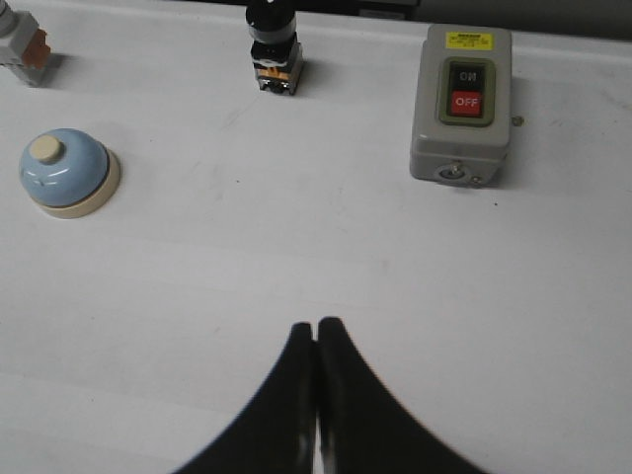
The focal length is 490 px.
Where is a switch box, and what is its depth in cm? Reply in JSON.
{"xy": [461, 123], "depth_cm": 30.3}
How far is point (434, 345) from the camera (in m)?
0.297
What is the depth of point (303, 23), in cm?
42.2
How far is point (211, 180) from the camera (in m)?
0.359
